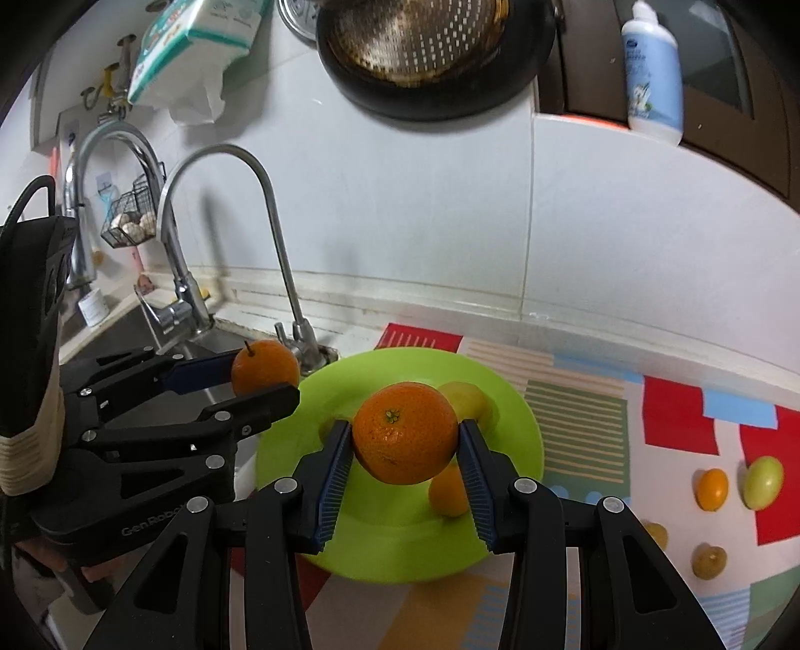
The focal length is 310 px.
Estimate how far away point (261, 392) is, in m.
0.13
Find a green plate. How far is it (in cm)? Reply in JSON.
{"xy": [390, 536], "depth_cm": 16.8}
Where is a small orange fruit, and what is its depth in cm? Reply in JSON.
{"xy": [404, 427], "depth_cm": 10.4}
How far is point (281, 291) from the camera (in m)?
0.43
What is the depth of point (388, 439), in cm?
10.3
